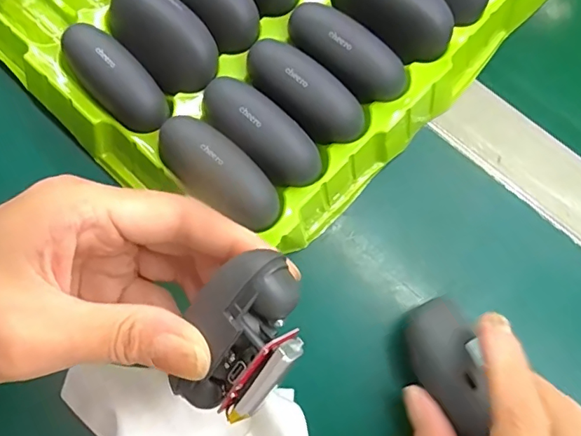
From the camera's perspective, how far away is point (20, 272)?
0.501 feet

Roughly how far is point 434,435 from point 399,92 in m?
0.156

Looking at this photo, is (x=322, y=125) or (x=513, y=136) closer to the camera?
(x=322, y=125)

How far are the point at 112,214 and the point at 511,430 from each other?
0.151m

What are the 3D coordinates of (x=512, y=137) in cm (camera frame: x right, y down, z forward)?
(11.9, -4.3, 26.9)

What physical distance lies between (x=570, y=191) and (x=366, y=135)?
0.112 m

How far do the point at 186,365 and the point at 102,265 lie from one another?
62 mm

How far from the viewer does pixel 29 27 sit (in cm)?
27.6

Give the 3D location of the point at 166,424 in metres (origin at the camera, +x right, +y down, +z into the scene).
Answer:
(-0.053, 0.088, 0.207)

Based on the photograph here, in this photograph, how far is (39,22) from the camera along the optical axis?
0.274 m

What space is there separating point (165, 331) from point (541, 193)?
206 mm

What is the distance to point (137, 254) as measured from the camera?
0.197m

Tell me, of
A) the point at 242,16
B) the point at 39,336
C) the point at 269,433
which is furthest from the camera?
the point at 242,16

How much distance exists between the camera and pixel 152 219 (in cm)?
16.7

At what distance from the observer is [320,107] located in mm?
228

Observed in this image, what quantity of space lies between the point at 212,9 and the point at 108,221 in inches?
5.40

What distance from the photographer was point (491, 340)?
190 millimetres

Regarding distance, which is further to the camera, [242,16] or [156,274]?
[242,16]

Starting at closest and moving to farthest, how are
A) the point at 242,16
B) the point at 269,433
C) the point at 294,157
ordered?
the point at 269,433, the point at 294,157, the point at 242,16

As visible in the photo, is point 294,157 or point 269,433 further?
point 294,157

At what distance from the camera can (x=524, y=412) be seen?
16.8 centimetres

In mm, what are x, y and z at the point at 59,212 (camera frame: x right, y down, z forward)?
(-76, -2, 157)

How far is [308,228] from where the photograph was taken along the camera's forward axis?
0.244 m
